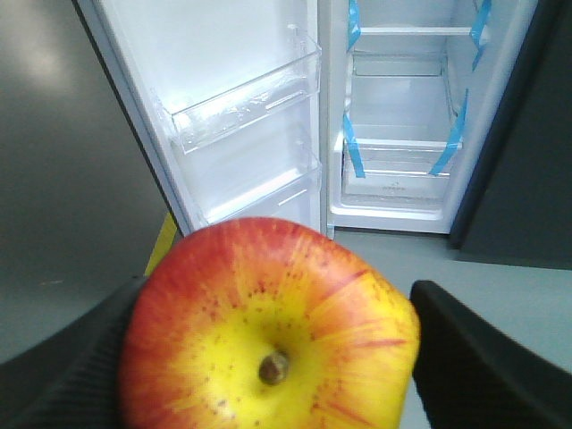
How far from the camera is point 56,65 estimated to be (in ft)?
6.985

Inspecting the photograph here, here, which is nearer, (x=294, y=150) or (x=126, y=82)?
(x=126, y=82)

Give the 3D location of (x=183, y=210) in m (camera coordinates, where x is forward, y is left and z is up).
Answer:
(0.878, 0.201, -0.020)

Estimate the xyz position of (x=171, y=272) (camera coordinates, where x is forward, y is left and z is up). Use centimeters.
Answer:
(9.9, 2.6, -1.6)

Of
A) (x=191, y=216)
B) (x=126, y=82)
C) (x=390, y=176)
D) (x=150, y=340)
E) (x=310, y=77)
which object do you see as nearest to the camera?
(x=150, y=340)

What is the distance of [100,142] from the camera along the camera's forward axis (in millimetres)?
1761

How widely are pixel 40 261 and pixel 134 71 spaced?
1.064m

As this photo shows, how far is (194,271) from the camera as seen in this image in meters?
0.097

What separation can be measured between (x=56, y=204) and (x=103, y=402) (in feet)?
5.518

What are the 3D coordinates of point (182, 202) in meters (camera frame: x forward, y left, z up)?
(0.852, 0.197, -0.004)

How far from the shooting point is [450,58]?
128.5cm

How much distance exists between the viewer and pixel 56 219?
1.532 metres

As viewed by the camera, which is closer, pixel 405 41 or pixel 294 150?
pixel 294 150

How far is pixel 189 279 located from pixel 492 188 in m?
1.074

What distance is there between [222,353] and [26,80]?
2382 millimetres

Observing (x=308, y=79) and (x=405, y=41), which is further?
(x=405, y=41)

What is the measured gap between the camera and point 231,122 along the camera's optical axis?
2.357 feet

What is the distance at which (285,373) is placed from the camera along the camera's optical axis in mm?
91

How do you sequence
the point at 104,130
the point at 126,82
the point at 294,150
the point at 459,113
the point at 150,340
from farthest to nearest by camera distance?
1. the point at 104,130
2. the point at 459,113
3. the point at 294,150
4. the point at 126,82
5. the point at 150,340

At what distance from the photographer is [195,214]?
2.920 feet

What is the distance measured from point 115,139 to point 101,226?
0.427 metres

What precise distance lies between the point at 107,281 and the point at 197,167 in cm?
71.7

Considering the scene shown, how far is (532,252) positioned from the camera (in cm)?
122.4
